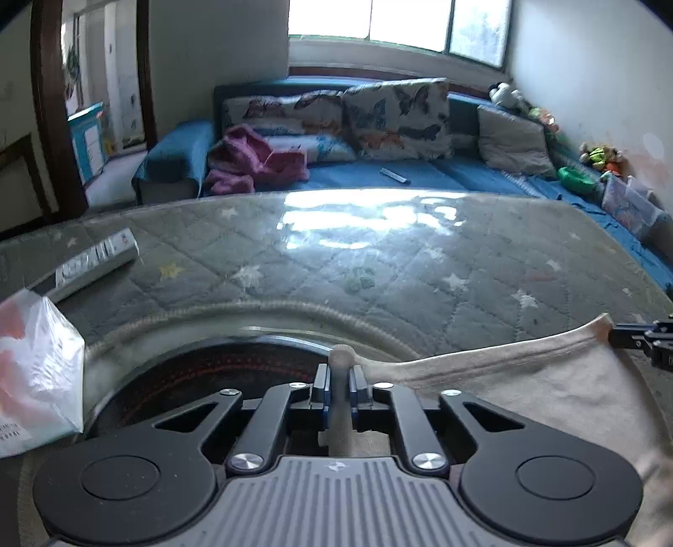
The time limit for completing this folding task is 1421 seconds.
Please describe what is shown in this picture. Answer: A black gripper is positioned at a table with a star-patterned cover, holding a piece of cream fabric, with a sofa beneath a window in the background.
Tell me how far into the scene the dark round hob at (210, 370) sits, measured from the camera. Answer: 18.9 cm
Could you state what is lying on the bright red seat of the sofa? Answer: The sofa seat is blue rather than red, and a crumpled purple garment and cushions lie on it.
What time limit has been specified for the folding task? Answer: 1421 seconds
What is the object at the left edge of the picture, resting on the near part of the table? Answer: A translucent plastic bag
